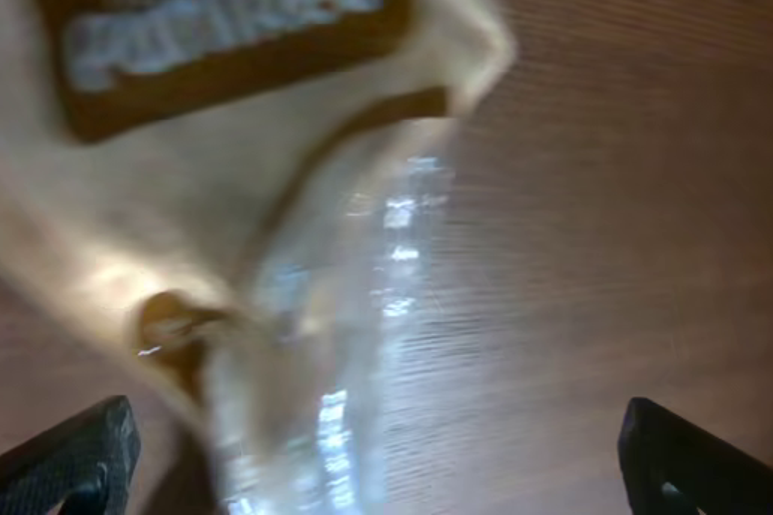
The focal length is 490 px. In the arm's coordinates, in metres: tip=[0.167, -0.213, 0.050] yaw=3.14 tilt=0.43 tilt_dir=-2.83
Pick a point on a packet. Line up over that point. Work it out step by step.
Packet: at (179, 130)
Going straight down, the gripper lands at: (300, 304)
Gap right in the image ≈ -0.029 m
Gap up in the image ≈ 0.052 m
Image right, in the arm's axes = (cos(yaw), sin(yaw)) = (cos(3.14), sin(3.14)) = (-1.000, 0.002)
Image up, in the arm's axes = (-sin(yaw), cos(yaw)) = (-0.002, -1.000)
Move = gap right × image right + gap up × image up = -0.029 × (-1.000, 0.002) + 0.052 × (-0.002, -1.000) = (0.029, -0.052) m
Goal = tip + move = (0.167, -0.213) + (0.029, -0.052) = (0.196, -0.265) m
Distance to move = √(0.029² + (-0.052)²) = 0.060 m
Already lined up (within 0.02 m)? 0.060 ≥ 0.02, so no
